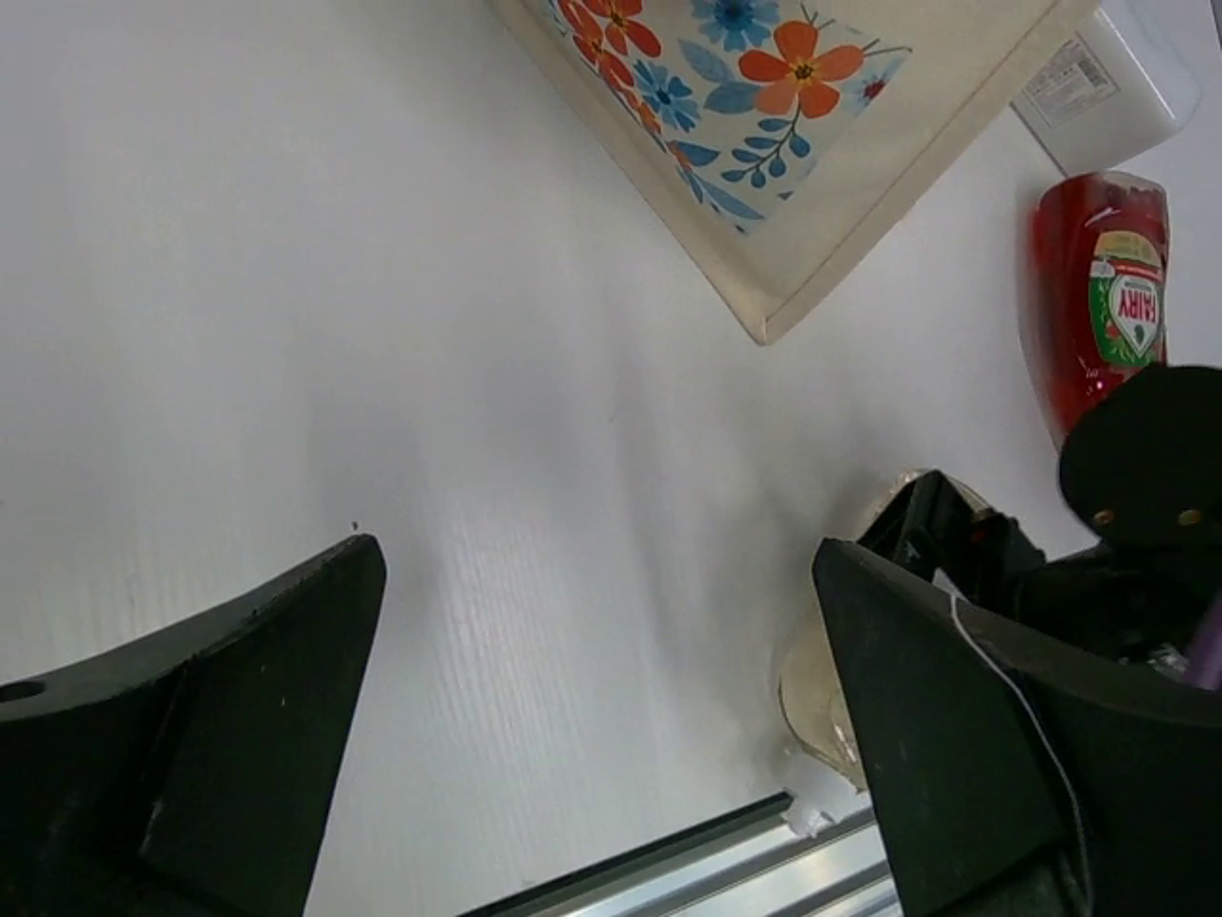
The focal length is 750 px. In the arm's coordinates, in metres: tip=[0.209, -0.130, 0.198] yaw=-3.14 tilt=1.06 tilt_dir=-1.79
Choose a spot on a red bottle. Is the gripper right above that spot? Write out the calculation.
Red bottle: at (1098, 287)
Spot straight below the gripper: (442, 569)
Gap right in the image ~ 0.380 m
Gap up in the image ~ 0.177 m
Image right, in the arm's axes = (cos(yaw), sin(yaw)) = (cos(-3.14), sin(-3.14)) = (-1.000, -0.002)
Image up, in the arm's axes = (-sin(yaw), cos(yaw)) = (0.002, -1.000)
Move = gap right * image right + gap up * image up = 0.380 * (-1.000, -0.002) + 0.177 * (0.002, -1.000) = (-0.380, -0.178) m
Target = tip + move = (0.209, -0.130) + (-0.380, -0.178) = (-0.171, -0.308) m
Length of the move = sqrt((-0.380)**2 + (-0.178)**2) = 0.420 m
Lined up (within 0.02 m)? 0.420 >= 0.02, so no
